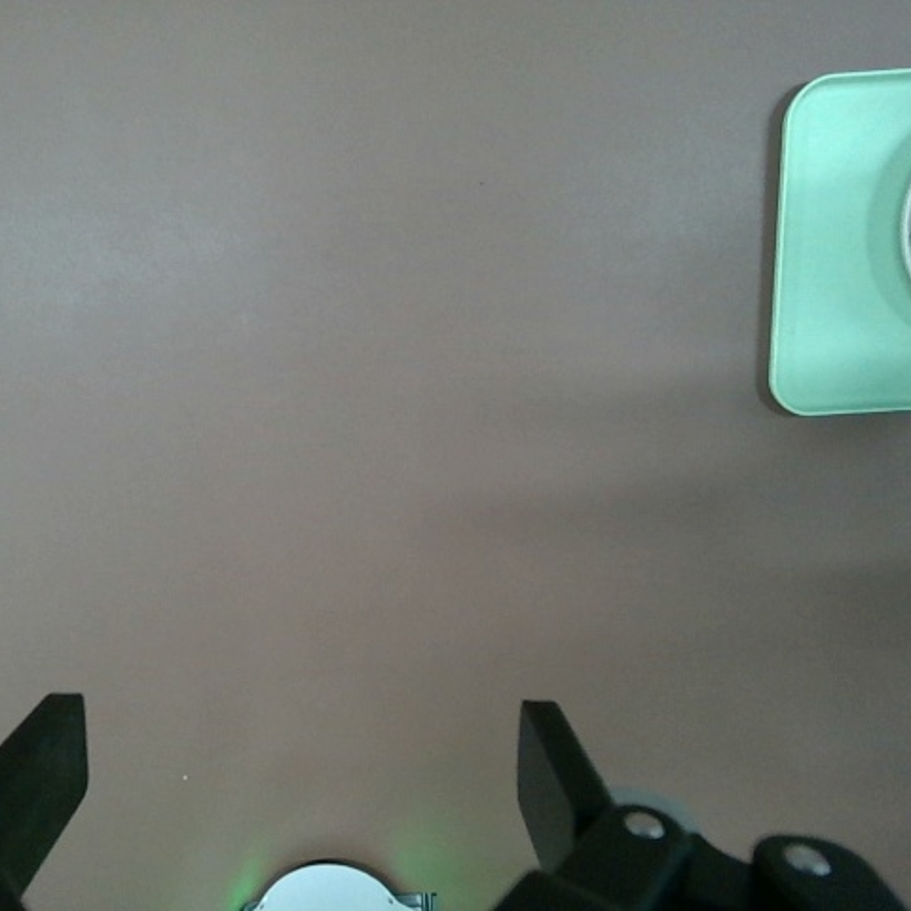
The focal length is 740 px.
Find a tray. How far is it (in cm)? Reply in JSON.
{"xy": [860, 342], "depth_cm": 61.3}
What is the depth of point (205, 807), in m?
0.708
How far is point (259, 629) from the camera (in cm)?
67.0
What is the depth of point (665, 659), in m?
0.673
